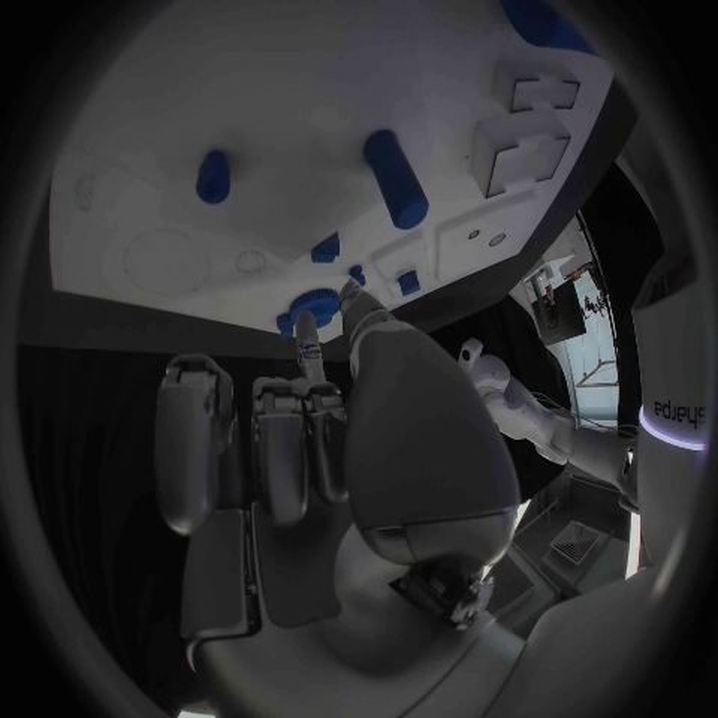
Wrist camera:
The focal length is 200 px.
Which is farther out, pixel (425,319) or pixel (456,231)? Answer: Pixel (425,319), I'd say.
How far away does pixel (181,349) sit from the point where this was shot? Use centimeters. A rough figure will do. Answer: Maybe 20 centimetres.
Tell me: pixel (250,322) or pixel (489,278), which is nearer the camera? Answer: It looks like pixel (250,322) is nearer.
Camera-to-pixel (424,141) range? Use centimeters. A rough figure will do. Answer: Approximately 8 centimetres.
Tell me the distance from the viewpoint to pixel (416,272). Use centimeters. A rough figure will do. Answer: 23 centimetres or so.
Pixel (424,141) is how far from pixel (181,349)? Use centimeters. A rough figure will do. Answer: That's roughly 30 centimetres.
